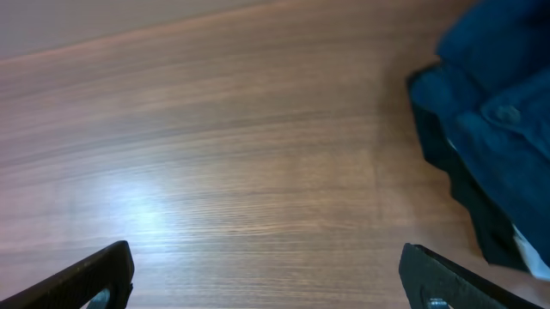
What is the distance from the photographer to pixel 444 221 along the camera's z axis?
1.032 ft

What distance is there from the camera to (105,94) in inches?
18.80

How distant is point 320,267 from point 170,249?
0.639 feet

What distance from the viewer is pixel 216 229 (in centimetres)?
36.2

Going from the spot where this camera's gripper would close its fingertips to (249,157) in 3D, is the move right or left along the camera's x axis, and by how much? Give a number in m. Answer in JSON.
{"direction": "left", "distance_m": 0.031}

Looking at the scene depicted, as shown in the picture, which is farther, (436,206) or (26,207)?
(26,207)

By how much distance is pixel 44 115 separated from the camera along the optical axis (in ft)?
1.61

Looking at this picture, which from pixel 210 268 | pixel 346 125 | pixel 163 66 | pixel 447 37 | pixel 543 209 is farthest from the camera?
pixel 163 66

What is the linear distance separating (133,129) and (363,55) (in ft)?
1.21

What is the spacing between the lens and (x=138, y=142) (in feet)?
1.41

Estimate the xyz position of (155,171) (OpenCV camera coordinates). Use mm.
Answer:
(-172, 26, 408)

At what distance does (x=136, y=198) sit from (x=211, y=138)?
0.454ft

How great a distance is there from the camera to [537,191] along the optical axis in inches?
8.49

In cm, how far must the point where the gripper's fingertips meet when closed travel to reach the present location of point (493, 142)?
23.9

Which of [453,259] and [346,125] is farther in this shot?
[346,125]

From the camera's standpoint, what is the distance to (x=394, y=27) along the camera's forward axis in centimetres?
41.1

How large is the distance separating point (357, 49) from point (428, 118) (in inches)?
5.88

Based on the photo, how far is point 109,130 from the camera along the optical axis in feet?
1.48

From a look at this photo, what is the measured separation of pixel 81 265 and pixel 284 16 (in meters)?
0.47

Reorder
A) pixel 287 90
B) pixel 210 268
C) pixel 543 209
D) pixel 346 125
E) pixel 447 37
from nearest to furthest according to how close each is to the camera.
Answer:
1. pixel 543 209
2. pixel 447 37
3. pixel 210 268
4. pixel 346 125
5. pixel 287 90

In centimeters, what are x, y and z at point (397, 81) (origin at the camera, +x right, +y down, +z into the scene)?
(17.2, -10.0, 38.2)

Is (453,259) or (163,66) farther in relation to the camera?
(163,66)

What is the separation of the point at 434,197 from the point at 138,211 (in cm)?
38.6

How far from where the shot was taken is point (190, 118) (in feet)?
1.40

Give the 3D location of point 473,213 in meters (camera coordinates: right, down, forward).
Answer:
(0.213, 0.063, 0.293)

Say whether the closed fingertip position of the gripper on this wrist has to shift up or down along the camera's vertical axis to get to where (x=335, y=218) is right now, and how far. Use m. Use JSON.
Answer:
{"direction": "down", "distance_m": 0.044}

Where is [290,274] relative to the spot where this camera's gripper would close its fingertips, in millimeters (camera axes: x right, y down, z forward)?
(21, 107, 233)
